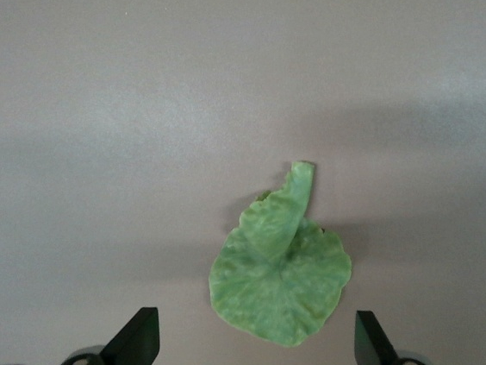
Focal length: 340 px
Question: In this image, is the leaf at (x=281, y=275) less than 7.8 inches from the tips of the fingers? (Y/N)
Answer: Y

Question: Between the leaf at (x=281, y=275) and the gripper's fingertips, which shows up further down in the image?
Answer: the gripper's fingertips

